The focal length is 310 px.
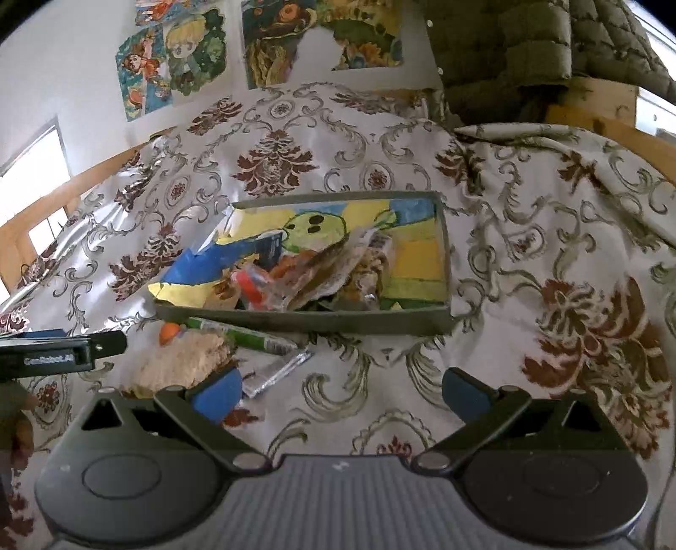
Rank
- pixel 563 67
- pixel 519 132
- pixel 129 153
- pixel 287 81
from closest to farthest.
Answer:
pixel 563 67 → pixel 519 132 → pixel 129 153 → pixel 287 81

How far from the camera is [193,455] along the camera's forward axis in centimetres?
5.3

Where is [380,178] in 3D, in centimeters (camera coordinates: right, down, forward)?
(6.7, -20.1, 51.7)

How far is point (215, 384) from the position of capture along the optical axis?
0.336ft

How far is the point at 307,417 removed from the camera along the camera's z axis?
22.9 centimetres

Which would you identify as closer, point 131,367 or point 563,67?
point 131,367

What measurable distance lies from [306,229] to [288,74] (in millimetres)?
757

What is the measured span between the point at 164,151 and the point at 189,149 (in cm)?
12.6

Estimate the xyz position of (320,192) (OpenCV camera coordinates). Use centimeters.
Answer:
(-3.8, -17.5, 52.2)

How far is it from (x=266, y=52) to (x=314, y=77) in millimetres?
199

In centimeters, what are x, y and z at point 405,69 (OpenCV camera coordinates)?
(21.0, -74.8, 83.4)

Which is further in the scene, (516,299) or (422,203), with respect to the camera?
(422,203)

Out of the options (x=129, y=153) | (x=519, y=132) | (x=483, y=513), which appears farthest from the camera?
(x=129, y=153)

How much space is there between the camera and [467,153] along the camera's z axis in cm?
54.1

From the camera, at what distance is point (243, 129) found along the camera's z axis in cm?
60.4

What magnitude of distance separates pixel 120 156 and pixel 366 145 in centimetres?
76.1

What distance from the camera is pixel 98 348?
0.17m

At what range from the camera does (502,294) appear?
0.938 ft

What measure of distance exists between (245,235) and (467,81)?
613mm

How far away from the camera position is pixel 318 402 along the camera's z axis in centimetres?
23.8

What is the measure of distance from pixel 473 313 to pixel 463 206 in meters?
0.24

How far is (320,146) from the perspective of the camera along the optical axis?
564mm
